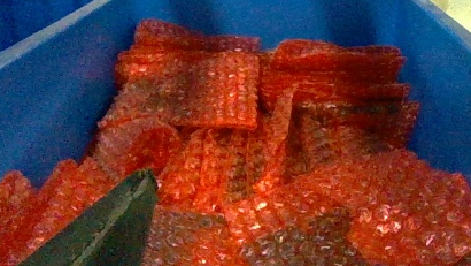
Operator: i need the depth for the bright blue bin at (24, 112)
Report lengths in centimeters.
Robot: 32.5 cm
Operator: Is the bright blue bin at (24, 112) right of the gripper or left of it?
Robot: left
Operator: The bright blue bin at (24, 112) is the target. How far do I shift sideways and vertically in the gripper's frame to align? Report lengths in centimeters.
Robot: left: 20.5 cm and down: 11.3 cm
